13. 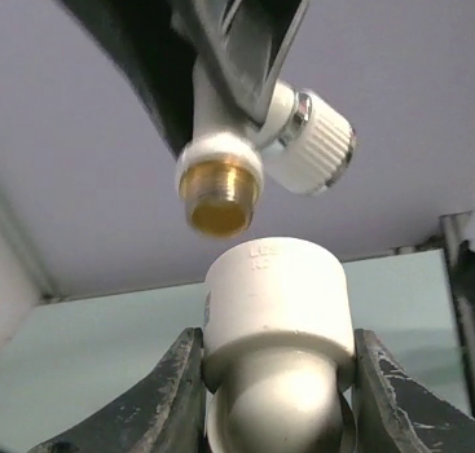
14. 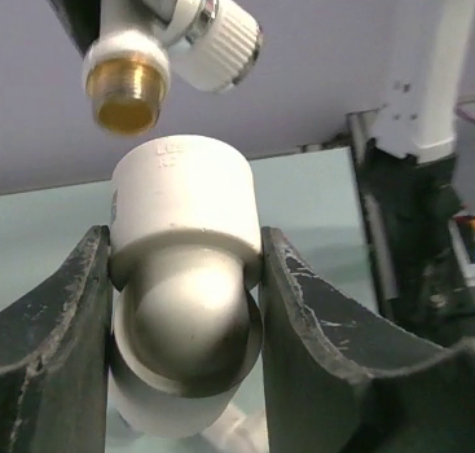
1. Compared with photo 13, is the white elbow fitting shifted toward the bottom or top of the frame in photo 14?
top
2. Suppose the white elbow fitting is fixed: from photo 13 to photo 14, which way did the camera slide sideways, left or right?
right
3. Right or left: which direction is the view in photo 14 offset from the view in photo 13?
right
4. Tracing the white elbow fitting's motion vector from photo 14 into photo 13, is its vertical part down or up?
down
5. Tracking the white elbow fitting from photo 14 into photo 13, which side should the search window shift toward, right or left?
right
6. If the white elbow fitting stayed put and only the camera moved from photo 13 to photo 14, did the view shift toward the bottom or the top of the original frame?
the bottom
